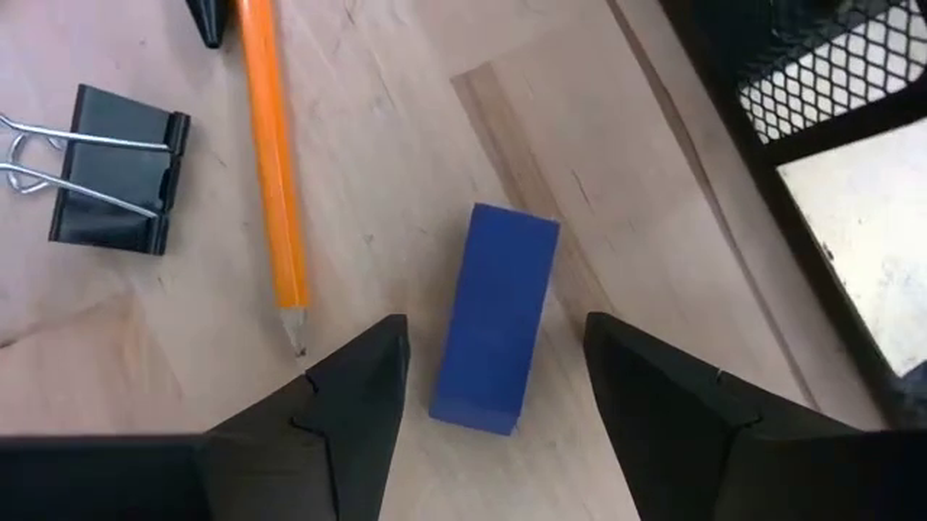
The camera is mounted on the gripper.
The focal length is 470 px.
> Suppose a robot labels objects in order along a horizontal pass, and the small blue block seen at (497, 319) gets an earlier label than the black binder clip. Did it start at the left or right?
right
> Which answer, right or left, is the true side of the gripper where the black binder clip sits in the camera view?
left
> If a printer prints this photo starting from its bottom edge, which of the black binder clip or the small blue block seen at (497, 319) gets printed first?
the small blue block
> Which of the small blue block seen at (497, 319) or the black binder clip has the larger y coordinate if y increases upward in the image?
the black binder clip
